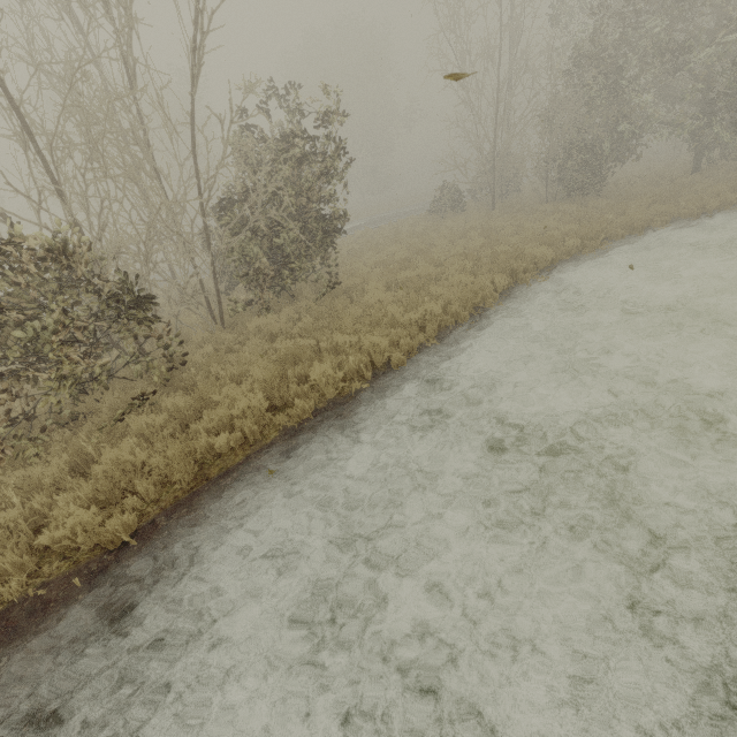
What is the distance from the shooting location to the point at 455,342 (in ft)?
25.4

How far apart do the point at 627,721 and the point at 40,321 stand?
895 cm

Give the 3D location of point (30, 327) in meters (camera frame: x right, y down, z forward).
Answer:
(-4.94, -0.60, 5.38)

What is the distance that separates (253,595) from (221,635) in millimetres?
401

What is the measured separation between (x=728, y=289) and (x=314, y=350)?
9373mm

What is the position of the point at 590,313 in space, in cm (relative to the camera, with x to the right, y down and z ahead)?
(489, -121, 813)

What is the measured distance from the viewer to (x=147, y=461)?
17.5 ft

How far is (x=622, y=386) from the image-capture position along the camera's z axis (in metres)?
5.86

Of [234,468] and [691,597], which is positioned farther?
[234,468]

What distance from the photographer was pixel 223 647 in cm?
335

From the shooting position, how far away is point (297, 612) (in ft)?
11.6

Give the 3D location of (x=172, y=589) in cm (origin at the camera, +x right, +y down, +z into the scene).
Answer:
(-208, 233, 390)

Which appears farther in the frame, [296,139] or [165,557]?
[296,139]

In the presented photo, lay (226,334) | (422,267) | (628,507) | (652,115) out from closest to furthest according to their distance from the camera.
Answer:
(628,507)
(226,334)
(422,267)
(652,115)

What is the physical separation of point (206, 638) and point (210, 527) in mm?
1278

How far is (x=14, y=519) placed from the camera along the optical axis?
4820 millimetres

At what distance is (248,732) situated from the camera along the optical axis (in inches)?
111

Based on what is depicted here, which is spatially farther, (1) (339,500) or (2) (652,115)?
(2) (652,115)

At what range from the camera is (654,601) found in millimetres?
3283

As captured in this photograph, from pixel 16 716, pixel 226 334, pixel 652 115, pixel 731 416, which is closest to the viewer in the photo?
pixel 16 716

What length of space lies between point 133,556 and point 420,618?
3.32m

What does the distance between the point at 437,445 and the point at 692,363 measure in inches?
184

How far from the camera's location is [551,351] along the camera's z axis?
6980mm
